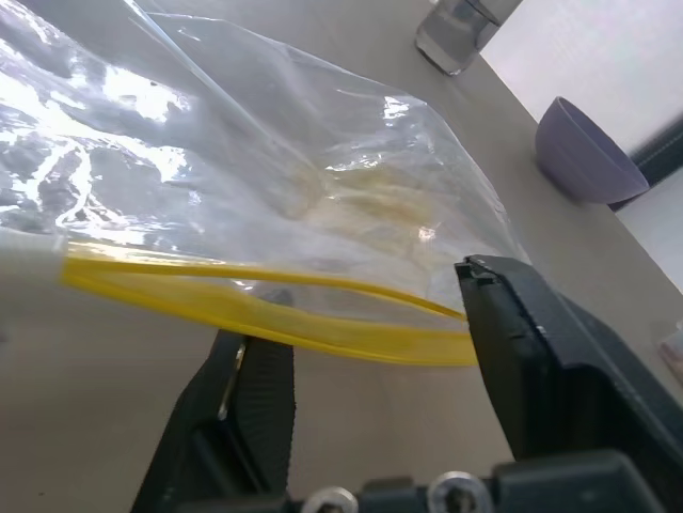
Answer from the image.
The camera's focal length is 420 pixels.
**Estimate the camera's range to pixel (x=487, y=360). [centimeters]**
Estimated at 7.7cm.

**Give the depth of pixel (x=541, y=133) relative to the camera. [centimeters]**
Somewhere near 43.4cm.

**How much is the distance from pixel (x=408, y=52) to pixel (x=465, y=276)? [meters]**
Close to 0.413m.

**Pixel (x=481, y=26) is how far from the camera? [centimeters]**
That's 43.3cm.

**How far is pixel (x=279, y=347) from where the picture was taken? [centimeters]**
Looks like 8.3cm.

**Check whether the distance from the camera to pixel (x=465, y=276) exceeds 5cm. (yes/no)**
Yes

